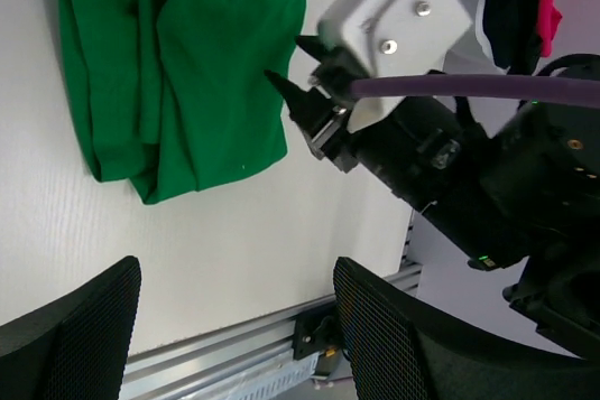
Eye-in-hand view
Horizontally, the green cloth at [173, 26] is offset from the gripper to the left.
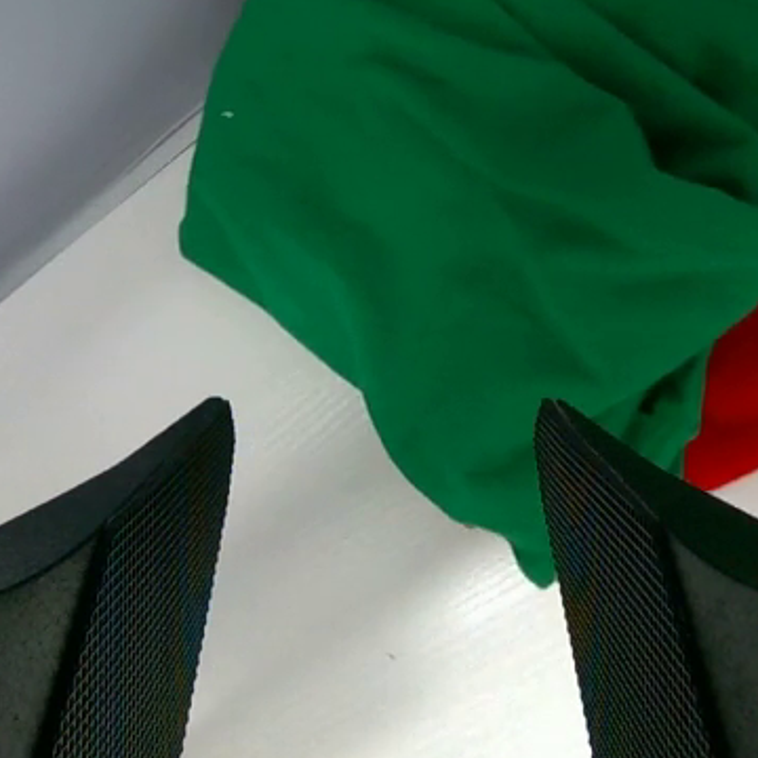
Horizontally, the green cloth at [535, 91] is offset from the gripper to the right.
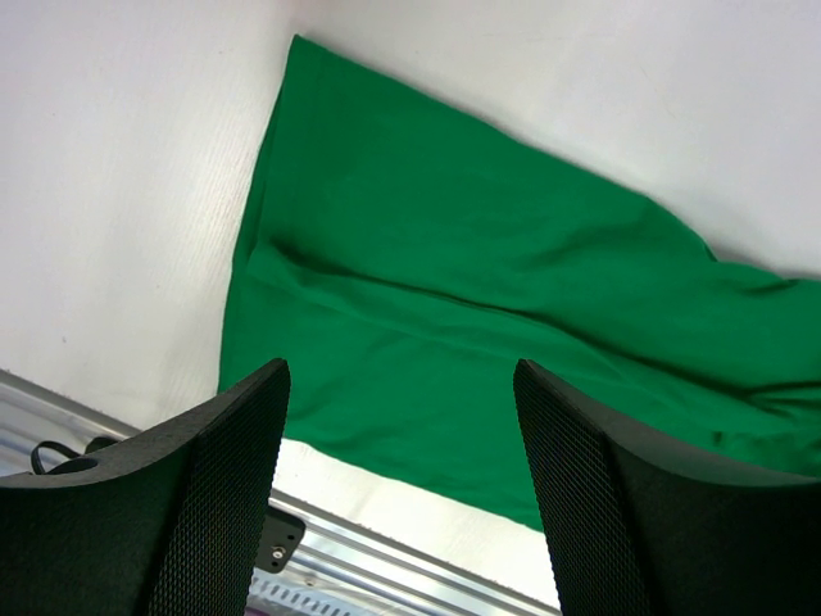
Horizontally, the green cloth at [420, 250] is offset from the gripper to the right.
